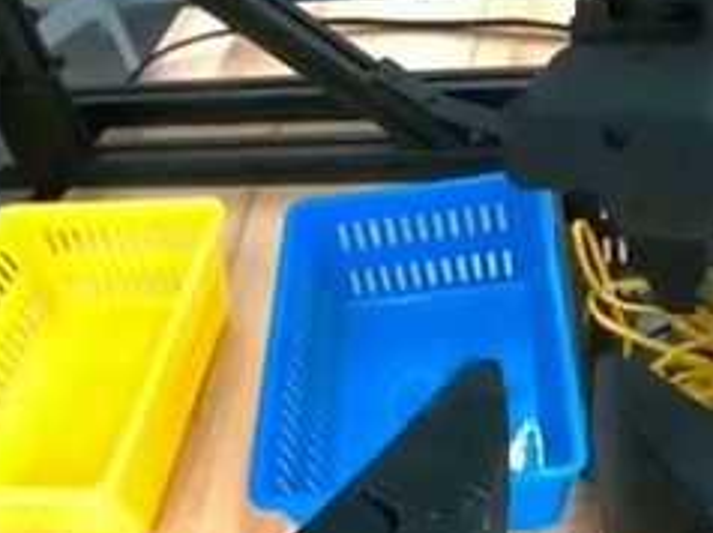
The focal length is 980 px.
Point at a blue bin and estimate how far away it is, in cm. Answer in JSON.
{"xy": [423, 270], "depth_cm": 44.6}
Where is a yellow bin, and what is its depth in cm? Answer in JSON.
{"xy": [22, 429], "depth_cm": 42.5}
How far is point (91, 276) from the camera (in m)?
0.464
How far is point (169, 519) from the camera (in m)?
0.387
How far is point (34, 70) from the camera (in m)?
0.496
